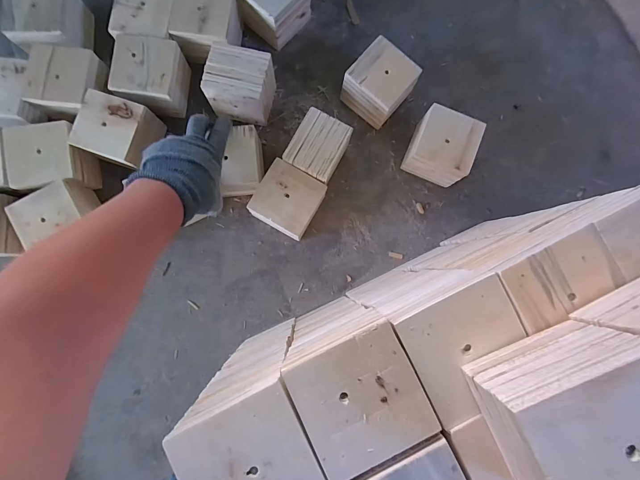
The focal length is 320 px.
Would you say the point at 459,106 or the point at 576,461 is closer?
the point at 576,461

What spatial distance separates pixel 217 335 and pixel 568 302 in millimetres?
461

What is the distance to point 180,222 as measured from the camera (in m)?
0.35

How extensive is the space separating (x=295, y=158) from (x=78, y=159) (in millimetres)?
336

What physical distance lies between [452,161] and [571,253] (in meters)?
0.27

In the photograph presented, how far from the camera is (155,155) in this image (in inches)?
15.38

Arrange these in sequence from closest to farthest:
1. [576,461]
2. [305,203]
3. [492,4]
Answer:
[576,461], [305,203], [492,4]

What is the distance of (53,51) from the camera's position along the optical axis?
0.49m

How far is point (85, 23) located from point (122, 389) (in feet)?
2.06

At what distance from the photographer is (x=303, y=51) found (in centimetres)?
58.6

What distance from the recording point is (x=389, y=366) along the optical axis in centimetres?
23.8

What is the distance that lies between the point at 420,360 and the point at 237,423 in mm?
141

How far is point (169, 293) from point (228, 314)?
0.340 feet

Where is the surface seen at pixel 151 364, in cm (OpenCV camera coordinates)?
(-27.3, 20.1, 51.5)

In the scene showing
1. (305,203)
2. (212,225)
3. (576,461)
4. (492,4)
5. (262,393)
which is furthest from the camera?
(492,4)

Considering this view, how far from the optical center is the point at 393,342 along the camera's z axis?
0.789 ft

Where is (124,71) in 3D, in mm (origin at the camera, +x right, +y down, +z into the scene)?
(-301, -260, 489)

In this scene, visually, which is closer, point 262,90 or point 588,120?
point 262,90

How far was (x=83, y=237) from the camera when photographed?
0.24 metres

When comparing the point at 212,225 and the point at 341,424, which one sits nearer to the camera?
the point at 341,424

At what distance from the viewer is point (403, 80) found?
1.668ft

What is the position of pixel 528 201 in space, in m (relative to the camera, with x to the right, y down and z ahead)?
(0.374, -0.069, 0.569)

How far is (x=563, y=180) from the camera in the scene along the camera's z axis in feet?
1.87
